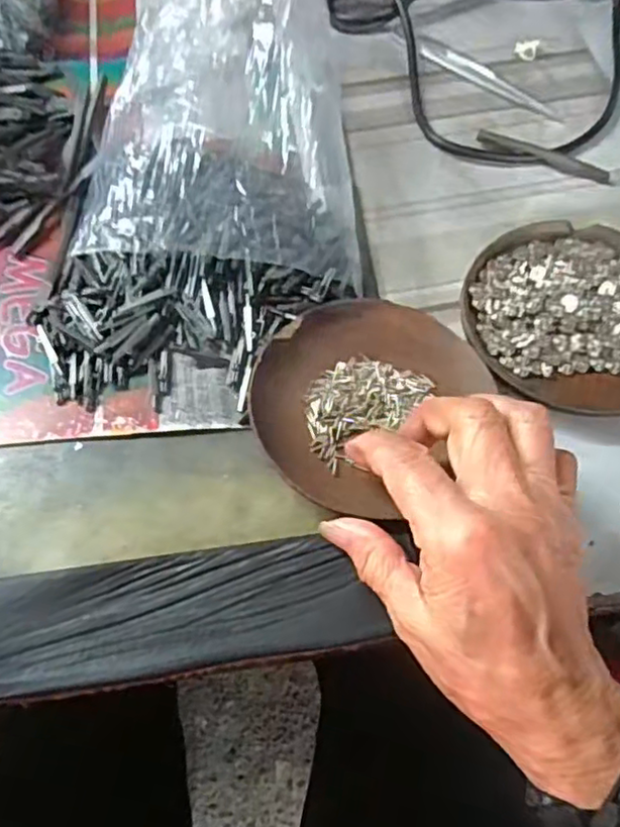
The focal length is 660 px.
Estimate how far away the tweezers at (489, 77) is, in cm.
41.9
